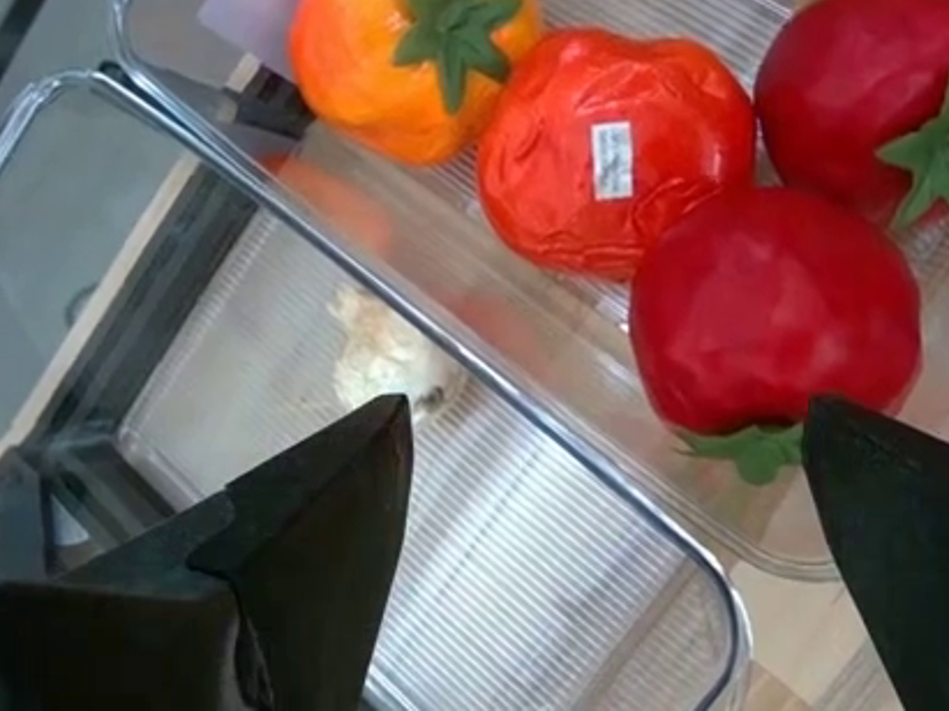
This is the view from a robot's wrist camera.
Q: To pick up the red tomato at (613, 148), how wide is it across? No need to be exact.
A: 8 cm.
